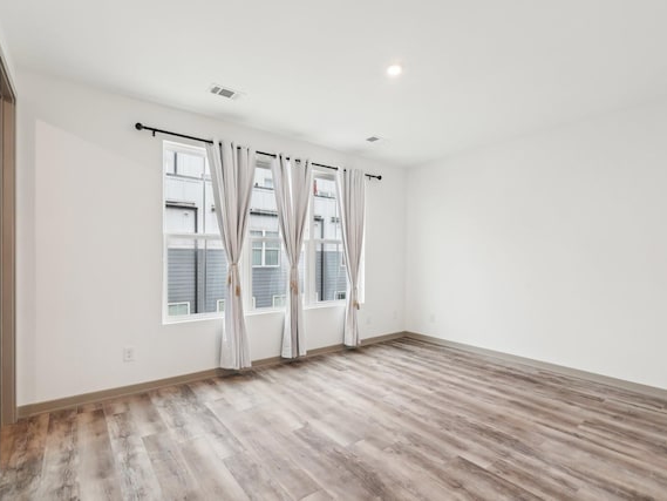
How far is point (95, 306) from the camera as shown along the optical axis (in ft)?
10.0

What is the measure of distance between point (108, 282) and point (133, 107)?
1.64 meters

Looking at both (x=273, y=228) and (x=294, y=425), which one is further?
(x=273, y=228)

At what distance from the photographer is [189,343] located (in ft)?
11.8

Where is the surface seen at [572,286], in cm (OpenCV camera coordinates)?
(261, 40, 393)

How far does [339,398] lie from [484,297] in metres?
2.56

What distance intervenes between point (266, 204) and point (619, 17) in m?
3.41

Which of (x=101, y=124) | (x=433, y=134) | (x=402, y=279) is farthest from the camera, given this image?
(x=402, y=279)

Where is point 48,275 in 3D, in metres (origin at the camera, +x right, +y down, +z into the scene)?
(-2.33, 0.20, 2.86)

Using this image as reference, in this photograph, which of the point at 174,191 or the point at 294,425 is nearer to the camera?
the point at 294,425

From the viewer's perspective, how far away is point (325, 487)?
1.96m

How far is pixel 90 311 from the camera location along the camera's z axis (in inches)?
120

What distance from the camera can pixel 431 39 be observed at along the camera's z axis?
243 cm

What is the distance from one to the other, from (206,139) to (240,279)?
154 cm

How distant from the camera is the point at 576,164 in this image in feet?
12.8

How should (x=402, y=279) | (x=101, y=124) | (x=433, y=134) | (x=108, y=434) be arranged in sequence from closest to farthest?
(x=108, y=434) < (x=101, y=124) < (x=433, y=134) < (x=402, y=279)

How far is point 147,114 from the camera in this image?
338 cm

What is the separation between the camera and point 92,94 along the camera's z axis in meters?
3.08

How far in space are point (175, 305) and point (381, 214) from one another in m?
3.18

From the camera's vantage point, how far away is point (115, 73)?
286cm

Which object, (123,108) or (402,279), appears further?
(402,279)

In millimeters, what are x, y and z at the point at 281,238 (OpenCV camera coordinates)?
(-623, -141, 4262)

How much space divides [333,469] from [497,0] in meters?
2.92
